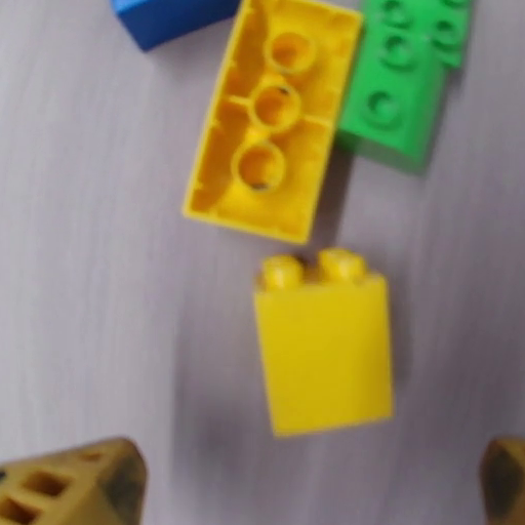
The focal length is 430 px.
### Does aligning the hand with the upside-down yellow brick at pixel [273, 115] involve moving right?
No

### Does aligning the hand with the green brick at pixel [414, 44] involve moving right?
Yes

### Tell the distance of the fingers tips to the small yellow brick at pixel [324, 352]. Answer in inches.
~1.1 inches

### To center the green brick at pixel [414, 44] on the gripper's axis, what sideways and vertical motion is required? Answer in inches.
Right: 0.9 inches, then up: 3.4 inches

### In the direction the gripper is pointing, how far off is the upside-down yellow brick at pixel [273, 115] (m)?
~0.056 meters

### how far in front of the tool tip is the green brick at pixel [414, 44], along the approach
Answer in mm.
~53 millimeters

